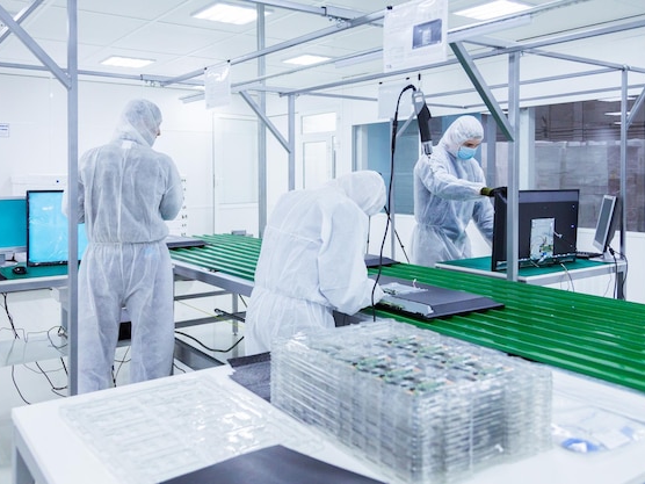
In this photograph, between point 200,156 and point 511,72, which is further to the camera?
point 200,156

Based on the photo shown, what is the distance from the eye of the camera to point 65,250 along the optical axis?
3263 millimetres

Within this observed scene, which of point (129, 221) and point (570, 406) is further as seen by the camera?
point (129, 221)

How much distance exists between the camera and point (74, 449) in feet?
3.21

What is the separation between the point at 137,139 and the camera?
2.81 m

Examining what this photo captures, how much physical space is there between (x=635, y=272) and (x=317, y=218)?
166 inches

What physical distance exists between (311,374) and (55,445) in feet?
1.42

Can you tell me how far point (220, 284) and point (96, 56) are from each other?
468cm

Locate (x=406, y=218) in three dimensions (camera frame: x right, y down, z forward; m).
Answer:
(0.98, -0.27, 7.29)

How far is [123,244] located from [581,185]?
4499mm

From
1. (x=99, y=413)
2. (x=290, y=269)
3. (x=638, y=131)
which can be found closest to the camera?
(x=99, y=413)

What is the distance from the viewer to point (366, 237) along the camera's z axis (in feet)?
6.75

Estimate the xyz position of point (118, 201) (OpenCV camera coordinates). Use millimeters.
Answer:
(-877, -175, 2659)

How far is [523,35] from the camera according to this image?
19.1 ft

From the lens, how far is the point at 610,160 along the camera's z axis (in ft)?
18.3

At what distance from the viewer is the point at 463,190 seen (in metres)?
3.12

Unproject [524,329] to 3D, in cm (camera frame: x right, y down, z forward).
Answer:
(56, 24, 173)

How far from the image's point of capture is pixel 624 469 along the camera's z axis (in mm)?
917

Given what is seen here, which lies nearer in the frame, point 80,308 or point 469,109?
point 80,308

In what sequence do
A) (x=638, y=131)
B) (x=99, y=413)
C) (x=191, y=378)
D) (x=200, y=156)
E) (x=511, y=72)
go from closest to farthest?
(x=99, y=413), (x=191, y=378), (x=511, y=72), (x=638, y=131), (x=200, y=156)

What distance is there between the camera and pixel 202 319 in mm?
3908

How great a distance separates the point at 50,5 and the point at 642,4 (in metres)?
4.42

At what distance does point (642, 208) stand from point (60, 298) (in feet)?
15.1
